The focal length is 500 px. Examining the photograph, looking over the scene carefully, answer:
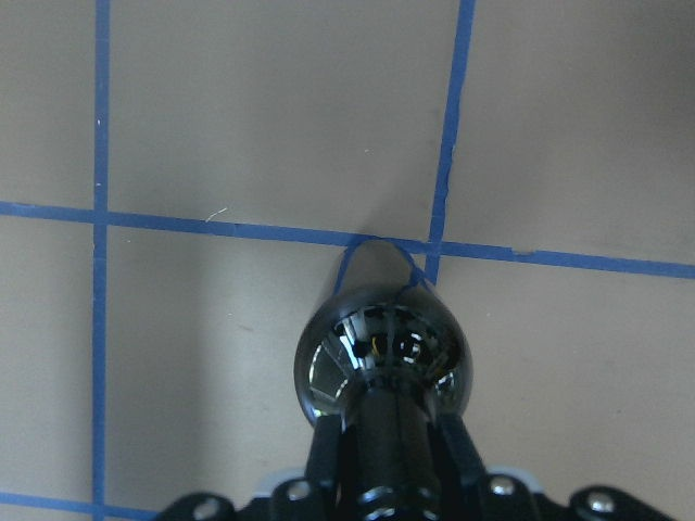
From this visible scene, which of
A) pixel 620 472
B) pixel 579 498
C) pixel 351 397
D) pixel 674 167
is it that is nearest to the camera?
pixel 579 498

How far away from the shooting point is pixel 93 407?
392 mm

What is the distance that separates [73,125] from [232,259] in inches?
5.76

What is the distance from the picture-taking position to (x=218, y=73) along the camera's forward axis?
0.343m

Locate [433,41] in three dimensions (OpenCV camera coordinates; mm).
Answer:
(53, -144, 334)

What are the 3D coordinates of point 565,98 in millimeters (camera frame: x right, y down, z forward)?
(142, -107, 337)

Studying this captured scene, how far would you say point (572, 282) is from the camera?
359 mm

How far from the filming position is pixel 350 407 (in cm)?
16.0

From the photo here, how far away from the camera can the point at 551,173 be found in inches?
13.62

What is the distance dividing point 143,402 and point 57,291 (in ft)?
0.349

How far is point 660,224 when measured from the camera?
0.349 meters

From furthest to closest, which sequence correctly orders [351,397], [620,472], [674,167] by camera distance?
[620,472] > [674,167] > [351,397]

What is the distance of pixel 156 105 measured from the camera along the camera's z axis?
34.9 cm

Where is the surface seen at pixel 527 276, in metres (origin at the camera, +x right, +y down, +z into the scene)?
(0.124, 0.014, 0.359)

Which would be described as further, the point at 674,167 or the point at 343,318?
the point at 674,167

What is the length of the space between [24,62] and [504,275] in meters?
0.369

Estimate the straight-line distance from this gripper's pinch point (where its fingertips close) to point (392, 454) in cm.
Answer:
3.7

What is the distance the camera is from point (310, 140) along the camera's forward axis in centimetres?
34.9

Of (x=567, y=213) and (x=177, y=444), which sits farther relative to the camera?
(x=177, y=444)

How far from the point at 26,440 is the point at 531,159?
444mm

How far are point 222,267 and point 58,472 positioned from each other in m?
0.223

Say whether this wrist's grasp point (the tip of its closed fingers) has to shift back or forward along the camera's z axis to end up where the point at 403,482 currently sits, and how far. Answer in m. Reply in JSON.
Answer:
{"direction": "back", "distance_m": 0.045}

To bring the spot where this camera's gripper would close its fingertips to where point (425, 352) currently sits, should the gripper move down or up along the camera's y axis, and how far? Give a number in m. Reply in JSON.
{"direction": "up", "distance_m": 0.025}

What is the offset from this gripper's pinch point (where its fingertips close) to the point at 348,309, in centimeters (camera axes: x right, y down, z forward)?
(-1.3, -3.9, 3.8)

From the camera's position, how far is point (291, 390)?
0.382 meters

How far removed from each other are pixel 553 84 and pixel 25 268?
0.401 m
